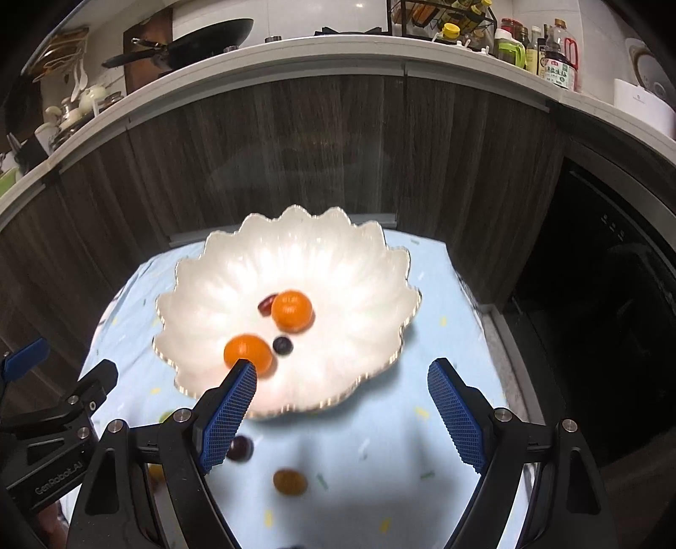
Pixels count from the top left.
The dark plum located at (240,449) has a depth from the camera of 18.6cm.
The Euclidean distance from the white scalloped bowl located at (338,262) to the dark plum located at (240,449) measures 25.3cm.
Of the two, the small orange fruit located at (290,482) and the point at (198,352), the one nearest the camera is the small orange fruit located at (290,482).
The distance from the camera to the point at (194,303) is 28.7cm.
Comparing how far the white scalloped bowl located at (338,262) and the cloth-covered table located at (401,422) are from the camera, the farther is the white scalloped bowl.
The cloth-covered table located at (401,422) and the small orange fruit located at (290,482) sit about 11.3cm from each other.
